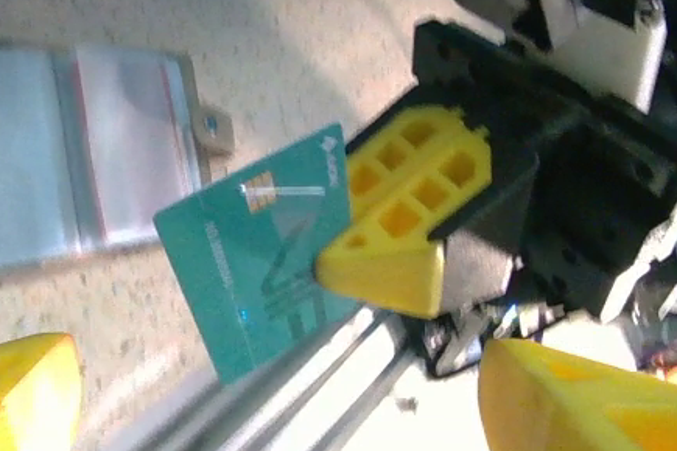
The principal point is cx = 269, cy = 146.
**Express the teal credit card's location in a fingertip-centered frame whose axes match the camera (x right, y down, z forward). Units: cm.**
(-0.5, 0.2, 7.9)

